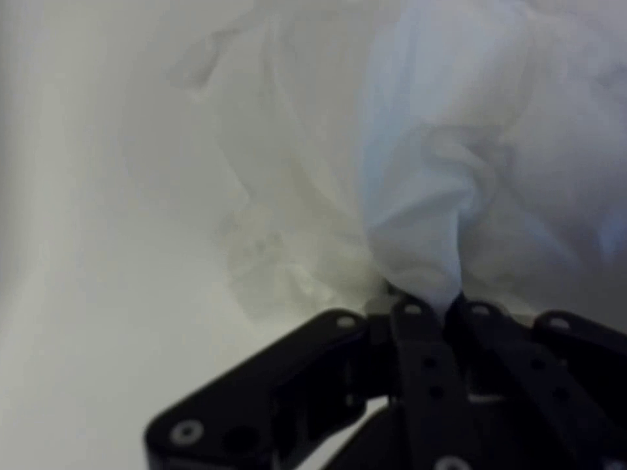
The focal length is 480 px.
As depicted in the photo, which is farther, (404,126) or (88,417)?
(88,417)

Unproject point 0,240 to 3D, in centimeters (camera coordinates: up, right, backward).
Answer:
(-0.2, -10.9, -17.1)

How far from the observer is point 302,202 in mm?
150

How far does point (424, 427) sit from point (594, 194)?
114mm

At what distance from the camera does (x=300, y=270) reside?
6.41 inches

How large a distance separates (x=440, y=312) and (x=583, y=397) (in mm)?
48

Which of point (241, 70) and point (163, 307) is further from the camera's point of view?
point (163, 307)

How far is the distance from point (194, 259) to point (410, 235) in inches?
3.24

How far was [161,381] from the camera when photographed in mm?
194

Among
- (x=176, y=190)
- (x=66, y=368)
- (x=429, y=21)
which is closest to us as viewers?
(x=429, y=21)

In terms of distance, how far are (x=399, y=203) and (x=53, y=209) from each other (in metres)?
0.12

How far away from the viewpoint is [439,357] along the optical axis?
0.10 metres

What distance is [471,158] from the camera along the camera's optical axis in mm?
142

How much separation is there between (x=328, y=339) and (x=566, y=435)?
0.174ft

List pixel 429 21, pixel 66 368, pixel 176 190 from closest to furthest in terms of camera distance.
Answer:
pixel 429 21 → pixel 176 190 → pixel 66 368

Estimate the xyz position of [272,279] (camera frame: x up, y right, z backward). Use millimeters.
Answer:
(-16, -14, -171)

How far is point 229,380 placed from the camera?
3.88 inches

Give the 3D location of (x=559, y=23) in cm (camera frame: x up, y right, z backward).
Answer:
(6.6, 7.7, -14.8)

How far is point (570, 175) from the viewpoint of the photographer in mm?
150

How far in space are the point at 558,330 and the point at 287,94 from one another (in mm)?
98

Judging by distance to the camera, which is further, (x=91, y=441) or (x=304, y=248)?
(x=91, y=441)

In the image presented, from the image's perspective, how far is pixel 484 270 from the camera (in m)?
0.15

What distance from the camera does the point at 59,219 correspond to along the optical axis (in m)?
0.17
